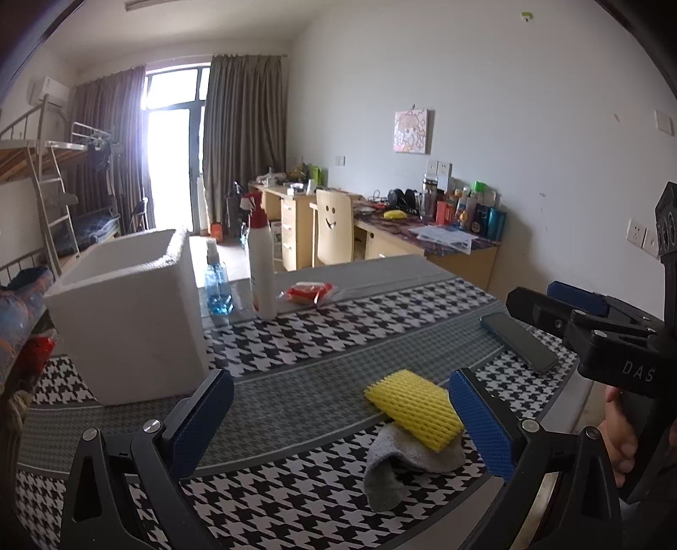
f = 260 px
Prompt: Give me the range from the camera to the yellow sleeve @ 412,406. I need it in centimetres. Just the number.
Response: 24.4

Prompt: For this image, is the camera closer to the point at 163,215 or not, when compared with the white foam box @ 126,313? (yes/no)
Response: no

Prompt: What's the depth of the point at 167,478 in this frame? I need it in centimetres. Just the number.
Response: 4.2

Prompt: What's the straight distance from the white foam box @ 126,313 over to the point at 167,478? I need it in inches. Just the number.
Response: 8.4

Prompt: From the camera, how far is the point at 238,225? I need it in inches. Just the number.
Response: 120.9

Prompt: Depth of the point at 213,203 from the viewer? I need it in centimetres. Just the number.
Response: 316.0

